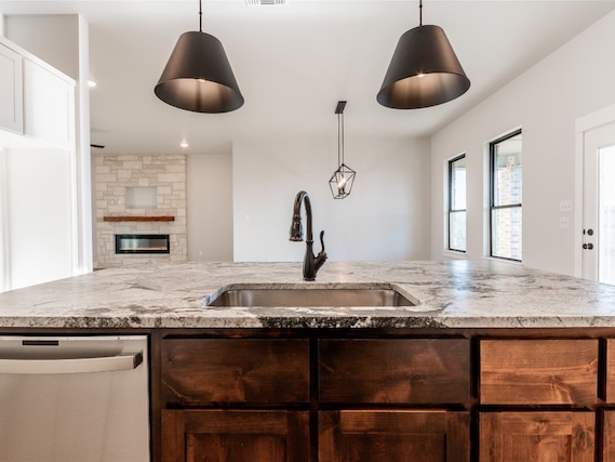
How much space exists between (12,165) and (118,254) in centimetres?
558

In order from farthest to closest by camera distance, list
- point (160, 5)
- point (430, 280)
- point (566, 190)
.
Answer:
point (566, 190), point (160, 5), point (430, 280)

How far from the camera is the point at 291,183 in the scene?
5.99 metres

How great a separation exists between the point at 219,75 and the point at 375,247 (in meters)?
5.05

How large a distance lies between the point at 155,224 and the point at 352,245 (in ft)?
14.5

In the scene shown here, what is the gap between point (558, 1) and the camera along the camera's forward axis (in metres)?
2.31

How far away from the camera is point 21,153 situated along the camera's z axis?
7.36 feet

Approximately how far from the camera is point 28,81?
196 cm

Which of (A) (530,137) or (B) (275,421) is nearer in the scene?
(B) (275,421)

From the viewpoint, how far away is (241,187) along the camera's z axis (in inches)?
235

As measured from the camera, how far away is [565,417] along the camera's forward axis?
0.87 metres

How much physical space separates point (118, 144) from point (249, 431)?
6.67 meters

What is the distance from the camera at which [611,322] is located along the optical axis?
86cm

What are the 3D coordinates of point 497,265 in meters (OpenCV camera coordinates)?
(1.06, 0.19, 1.90)

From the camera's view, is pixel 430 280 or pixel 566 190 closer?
pixel 430 280

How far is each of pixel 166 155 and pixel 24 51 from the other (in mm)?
5508

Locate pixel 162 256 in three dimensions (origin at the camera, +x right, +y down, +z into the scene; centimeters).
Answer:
(-323, 58, 732)

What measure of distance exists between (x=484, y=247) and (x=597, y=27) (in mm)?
2368

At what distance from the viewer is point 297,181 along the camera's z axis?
5.99 metres

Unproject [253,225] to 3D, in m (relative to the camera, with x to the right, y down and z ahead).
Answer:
(-0.99, -0.10, 6.00)

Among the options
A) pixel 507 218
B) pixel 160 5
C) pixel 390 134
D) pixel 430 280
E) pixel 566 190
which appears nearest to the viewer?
pixel 430 280

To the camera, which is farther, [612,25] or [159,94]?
[612,25]

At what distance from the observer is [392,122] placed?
5.03 meters
